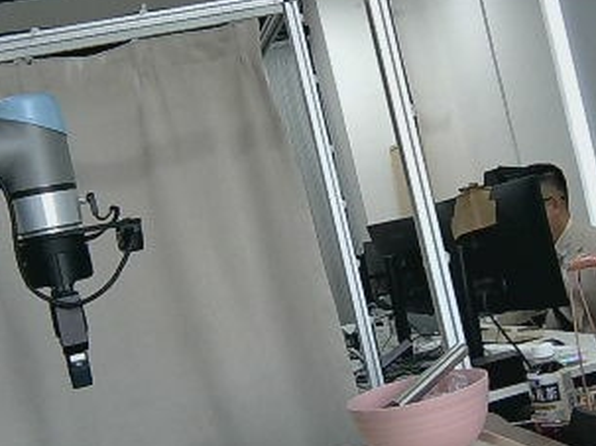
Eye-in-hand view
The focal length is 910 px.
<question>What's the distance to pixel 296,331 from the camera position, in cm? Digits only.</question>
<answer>203.3</answer>
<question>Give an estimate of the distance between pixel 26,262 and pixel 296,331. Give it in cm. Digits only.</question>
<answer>109.9</answer>
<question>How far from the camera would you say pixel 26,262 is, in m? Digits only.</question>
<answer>0.990</answer>
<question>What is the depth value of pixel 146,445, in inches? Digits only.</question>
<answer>76.6</answer>
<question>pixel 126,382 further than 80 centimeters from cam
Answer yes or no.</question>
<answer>Yes.</answer>
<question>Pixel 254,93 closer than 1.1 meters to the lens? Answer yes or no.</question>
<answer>No.</answer>
